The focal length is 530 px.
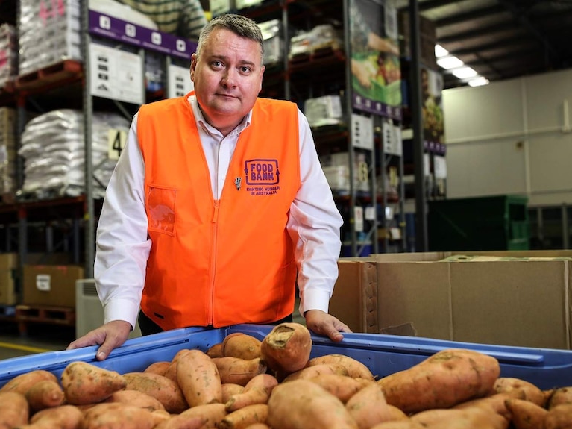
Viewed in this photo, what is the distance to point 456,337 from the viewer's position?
206 cm

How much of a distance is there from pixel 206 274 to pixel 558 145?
50.2 ft

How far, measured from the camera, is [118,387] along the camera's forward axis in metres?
1.16

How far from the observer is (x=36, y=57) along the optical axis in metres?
5.23

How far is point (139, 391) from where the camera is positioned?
1.21 m

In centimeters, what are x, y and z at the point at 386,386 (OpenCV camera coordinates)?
(22, 37, 115)

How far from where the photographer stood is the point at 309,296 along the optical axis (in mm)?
1782

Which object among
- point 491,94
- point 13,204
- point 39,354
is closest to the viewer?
point 39,354

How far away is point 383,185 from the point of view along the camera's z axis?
303 inches

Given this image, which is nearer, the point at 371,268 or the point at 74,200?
the point at 371,268

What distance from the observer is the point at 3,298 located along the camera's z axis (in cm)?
606

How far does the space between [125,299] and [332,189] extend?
521 centimetres

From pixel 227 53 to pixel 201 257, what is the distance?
664 millimetres

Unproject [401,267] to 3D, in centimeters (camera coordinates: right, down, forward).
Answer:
(48, 22, 217)

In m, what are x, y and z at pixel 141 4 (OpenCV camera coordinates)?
(-1.56, -2.26, 5.68)

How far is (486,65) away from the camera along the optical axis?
17.3 meters

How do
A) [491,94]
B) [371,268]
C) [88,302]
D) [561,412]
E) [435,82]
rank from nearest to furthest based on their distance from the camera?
[561,412], [371,268], [88,302], [435,82], [491,94]

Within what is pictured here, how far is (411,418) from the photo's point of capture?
101 centimetres

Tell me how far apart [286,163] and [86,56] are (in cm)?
363

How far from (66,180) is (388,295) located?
3827 millimetres

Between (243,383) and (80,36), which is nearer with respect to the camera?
(243,383)

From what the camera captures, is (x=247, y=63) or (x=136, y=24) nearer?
(x=247, y=63)

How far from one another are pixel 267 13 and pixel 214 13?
0.73 meters
